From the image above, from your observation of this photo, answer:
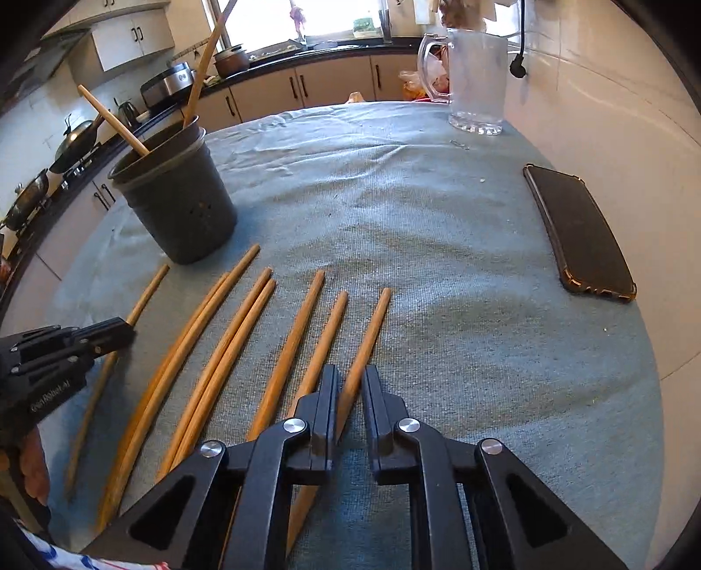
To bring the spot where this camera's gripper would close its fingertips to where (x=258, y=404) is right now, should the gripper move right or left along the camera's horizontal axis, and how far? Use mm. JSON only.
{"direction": "left", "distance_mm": 46}

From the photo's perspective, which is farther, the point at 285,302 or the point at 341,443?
the point at 285,302

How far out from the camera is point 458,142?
25.5 cm

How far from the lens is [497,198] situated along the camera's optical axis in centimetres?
19.2

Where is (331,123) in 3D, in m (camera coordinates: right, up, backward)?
(-0.021, 0.259, -0.325)

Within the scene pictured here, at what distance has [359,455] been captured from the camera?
108mm

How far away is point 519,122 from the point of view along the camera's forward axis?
0.410 metres

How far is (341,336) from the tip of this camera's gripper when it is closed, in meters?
0.024

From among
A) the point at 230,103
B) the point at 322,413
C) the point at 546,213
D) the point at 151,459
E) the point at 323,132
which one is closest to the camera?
the point at 322,413

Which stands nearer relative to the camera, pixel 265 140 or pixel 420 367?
pixel 420 367

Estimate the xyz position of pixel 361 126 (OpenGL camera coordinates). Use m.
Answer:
(0.021, 0.237, -0.305)

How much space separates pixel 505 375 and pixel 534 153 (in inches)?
11.90

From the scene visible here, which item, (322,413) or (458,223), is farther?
(458,223)

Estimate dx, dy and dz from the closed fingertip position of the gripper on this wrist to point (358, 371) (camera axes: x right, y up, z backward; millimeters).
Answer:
(5, 3, 0)

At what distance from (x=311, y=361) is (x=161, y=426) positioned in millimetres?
107

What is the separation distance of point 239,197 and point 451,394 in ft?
0.817

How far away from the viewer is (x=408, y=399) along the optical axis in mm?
120

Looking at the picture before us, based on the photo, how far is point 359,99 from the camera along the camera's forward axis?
608mm

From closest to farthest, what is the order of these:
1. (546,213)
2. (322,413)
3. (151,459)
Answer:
(322,413), (151,459), (546,213)

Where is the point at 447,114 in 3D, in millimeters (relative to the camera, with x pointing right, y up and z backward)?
(157, 291, -318)

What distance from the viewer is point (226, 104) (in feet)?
3.473

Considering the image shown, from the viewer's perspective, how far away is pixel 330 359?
137 mm

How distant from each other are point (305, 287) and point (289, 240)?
0.047 meters

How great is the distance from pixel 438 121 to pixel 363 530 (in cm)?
43.4

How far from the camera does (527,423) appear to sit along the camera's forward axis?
10.1 centimetres

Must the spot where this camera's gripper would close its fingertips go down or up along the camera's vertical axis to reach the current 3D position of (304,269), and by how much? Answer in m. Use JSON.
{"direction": "up", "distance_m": 0.058}

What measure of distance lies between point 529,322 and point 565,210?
12.9 centimetres
